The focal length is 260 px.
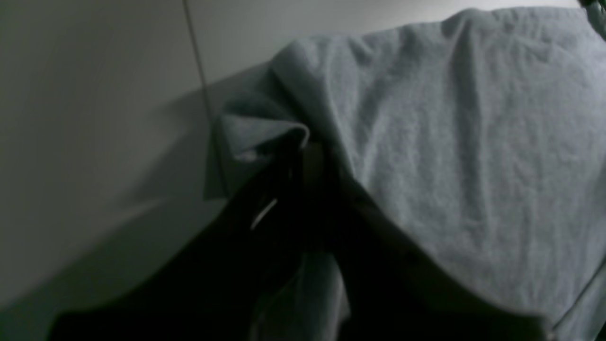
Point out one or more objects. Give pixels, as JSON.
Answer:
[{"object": "grey T-shirt", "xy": [455, 142]}, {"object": "table", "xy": [95, 142]}]

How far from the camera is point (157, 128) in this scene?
11.3cm
